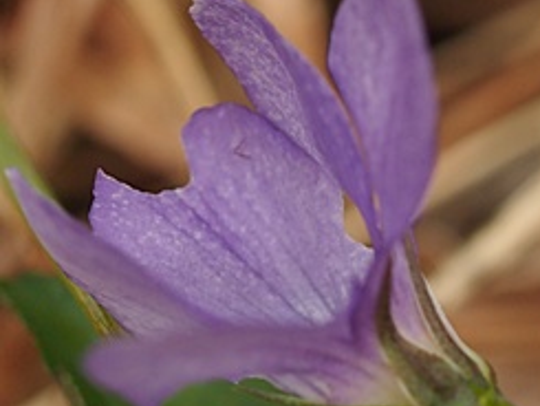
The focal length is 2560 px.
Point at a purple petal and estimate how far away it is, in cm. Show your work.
Location: (241, 360)
Edges: (87, 360), (389, 371)
Size in pixels = √((389 − 87)² + (371 − 360)²) = 302 px
Actual size ≈ 1.2 cm
Distance from the camera = focal length × actual size / size in pixels = 2560 × 1.2 / 302 = 10.2 cm
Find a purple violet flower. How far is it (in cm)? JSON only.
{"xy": [285, 226], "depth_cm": 10.7}
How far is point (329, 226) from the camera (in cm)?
10.7
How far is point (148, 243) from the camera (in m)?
0.110
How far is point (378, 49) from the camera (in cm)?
9.6
